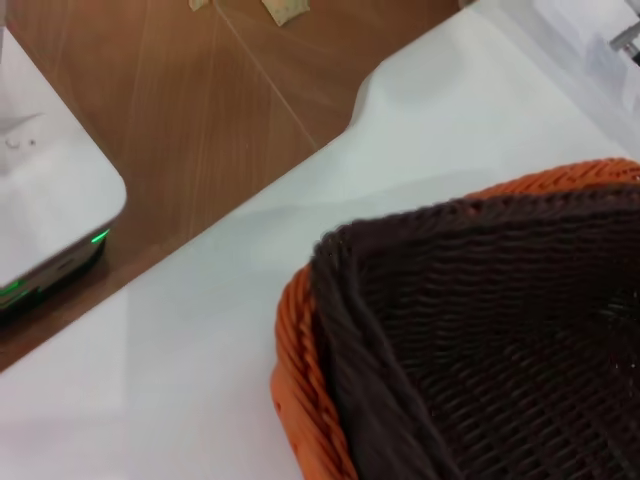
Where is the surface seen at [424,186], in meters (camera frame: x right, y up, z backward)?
(0.066, 0.037, -0.411)

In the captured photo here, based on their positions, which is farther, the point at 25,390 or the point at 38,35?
the point at 38,35

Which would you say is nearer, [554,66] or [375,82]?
[375,82]

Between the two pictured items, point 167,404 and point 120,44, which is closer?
point 167,404

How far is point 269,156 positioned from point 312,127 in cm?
13.8

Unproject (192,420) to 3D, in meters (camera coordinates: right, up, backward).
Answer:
(-0.065, -0.087, -0.294)

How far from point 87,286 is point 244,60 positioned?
1.939 feet

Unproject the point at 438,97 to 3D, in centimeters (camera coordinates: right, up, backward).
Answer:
(8.1, 10.5, -44.3)

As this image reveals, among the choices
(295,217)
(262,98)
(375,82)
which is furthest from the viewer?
(262,98)

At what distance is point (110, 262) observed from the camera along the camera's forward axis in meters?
1.068

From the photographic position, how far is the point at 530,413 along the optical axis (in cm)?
36.4

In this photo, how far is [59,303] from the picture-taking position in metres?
1.010

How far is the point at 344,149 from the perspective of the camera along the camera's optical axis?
38.7cm

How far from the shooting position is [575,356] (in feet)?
1.285

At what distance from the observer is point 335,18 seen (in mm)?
1472

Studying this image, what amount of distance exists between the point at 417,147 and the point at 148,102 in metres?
0.897

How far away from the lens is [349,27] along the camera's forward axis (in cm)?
148.5

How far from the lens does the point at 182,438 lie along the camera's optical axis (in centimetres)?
29.0

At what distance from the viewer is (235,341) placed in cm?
31.5

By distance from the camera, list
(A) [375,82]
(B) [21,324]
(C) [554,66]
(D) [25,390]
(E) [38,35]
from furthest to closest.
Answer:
(E) [38,35]
(B) [21,324]
(C) [554,66]
(A) [375,82]
(D) [25,390]

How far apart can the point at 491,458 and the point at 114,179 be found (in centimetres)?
62.4

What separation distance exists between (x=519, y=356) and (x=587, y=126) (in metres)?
0.246

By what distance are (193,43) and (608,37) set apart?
2.982ft
